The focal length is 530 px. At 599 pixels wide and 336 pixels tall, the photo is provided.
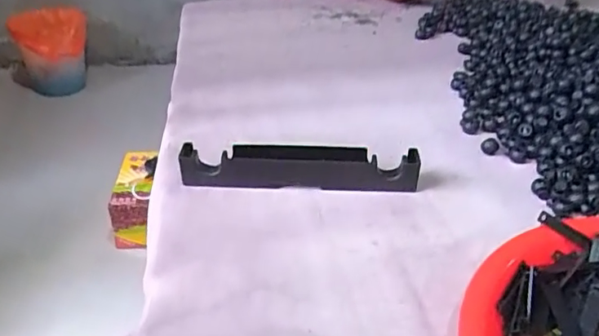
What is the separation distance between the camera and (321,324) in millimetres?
330

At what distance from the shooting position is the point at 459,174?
47.1 centimetres

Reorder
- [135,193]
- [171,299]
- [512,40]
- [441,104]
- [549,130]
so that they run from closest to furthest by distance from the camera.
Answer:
[171,299]
[549,130]
[441,104]
[512,40]
[135,193]

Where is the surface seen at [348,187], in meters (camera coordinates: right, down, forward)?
(0.041, 0.016, 0.449)

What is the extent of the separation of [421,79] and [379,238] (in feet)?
0.966

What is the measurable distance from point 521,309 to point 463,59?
429mm

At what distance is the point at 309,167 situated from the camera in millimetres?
441

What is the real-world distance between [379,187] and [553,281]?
0.158 meters

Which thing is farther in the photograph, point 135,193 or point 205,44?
point 135,193

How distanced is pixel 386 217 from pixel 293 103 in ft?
0.722

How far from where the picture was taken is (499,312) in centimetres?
32.0

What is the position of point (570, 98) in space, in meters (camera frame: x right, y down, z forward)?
(0.257, -0.066, 0.507)

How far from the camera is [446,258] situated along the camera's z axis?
0.383 meters

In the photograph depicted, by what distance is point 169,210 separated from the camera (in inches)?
16.94

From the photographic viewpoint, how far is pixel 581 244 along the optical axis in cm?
36.0

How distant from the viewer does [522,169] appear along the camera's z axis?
0.474 metres

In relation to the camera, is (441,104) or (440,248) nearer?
(440,248)

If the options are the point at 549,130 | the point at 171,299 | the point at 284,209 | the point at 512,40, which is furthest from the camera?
the point at 512,40

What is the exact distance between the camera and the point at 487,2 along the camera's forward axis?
0.838m

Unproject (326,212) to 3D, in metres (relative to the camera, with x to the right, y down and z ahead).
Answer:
(0.021, 0.036, 0.429)

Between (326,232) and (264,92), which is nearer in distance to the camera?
(326,232)

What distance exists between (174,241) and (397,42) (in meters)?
0.484

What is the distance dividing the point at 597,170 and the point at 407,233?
18.1 cm
